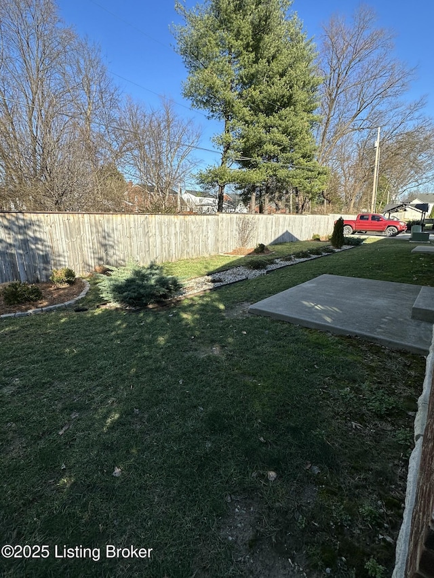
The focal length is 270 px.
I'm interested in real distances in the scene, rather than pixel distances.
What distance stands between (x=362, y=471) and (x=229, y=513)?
0.87 meters

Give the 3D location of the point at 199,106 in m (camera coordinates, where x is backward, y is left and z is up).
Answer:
(-15.20, 0.96, 10.11)

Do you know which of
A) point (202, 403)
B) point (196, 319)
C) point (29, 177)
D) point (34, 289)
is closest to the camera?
point (202, 403)

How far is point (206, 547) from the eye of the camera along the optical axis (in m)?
1.34

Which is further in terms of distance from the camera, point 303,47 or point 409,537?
point 303,47

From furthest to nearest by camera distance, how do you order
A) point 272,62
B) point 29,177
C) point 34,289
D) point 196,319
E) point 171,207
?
point 171,207, point 272,62, point 29,177, point 34,289, point 196,319

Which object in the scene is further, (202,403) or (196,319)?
(196,319)

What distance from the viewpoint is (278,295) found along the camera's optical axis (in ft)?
16.5

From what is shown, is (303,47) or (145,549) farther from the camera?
(303,47)

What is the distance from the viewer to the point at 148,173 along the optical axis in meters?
18.7

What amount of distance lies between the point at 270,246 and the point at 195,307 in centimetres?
1040

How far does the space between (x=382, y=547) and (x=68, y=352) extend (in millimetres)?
3360

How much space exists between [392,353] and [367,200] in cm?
4427

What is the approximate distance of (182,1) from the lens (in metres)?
13.8

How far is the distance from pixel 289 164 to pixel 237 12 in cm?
777

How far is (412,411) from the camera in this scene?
219cm

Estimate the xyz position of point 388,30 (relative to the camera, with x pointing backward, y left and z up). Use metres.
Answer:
(-22.95, -14.34, 21.69)

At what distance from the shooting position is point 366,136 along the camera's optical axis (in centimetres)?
2894

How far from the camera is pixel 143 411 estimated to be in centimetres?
231

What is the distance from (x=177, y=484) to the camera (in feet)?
5.41

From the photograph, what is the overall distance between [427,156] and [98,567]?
40333mm

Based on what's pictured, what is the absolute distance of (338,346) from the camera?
3227 mm

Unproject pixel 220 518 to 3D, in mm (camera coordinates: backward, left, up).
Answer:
(-1474, -20, -1236)
